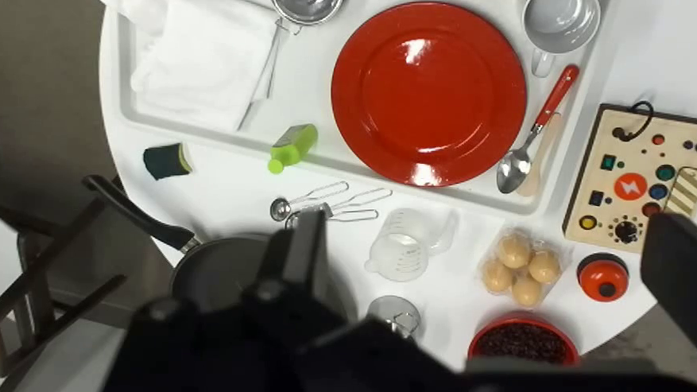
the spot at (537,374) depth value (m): 0.10
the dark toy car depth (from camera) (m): no dark toy car visible
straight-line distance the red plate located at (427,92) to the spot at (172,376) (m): 0.70
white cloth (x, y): (213,60)
